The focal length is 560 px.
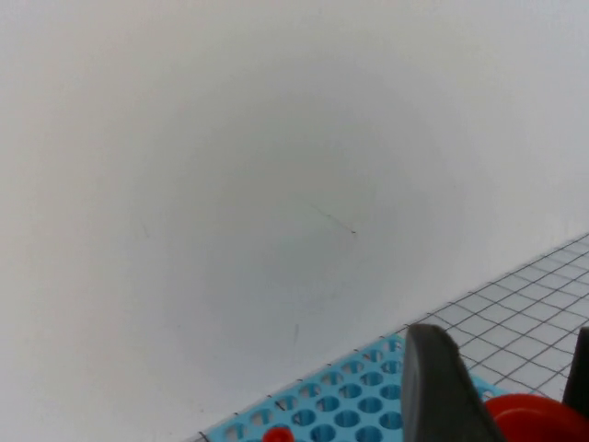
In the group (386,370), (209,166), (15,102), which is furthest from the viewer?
(386,370)

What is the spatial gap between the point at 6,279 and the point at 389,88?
1.594 feet

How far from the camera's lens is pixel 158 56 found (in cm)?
53.7

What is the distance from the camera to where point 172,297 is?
59.5 cm

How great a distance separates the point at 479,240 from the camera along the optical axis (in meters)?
0.89

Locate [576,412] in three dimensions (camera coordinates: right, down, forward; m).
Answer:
(0.056, 0.037, 0.113)

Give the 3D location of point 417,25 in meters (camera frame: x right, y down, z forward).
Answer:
(0.154, -0.257, 0.720)

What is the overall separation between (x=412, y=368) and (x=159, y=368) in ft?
1.80

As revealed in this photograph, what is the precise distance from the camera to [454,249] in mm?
859

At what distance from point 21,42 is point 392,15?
16.78 inches

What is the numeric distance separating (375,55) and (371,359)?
37.2 cm

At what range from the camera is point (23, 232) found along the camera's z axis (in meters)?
0.50

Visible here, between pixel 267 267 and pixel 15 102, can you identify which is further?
pixel 267 267

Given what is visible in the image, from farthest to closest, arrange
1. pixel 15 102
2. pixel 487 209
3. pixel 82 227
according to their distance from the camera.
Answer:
pixel 487 209
pixel 82 227
pixel 15 102

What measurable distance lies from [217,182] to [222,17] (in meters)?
0.17

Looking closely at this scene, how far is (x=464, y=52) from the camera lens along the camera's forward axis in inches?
30.73

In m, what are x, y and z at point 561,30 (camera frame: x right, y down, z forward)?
(0.423, -0.313, 0.901)

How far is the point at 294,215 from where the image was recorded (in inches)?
26.27

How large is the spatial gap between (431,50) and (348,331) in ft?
1.28

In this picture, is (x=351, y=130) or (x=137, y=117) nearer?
(x=137, y=117)

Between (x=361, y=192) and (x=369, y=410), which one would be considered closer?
(x=369, y=410)

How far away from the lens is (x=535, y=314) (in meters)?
0.83

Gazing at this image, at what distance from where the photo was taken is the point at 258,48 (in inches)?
23.46
